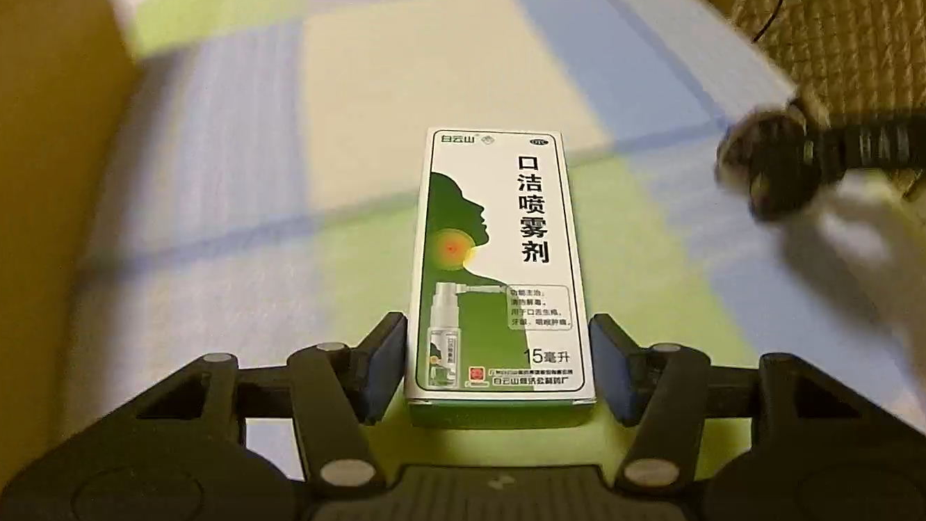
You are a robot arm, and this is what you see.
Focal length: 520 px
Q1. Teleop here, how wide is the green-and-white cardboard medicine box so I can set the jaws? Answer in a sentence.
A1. The breadth of the green-and-white cardboard medicine box is about 2.1 inches.

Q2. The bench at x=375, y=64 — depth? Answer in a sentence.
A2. Along the camera's viewing axis, the bench is 11.2 inches out.

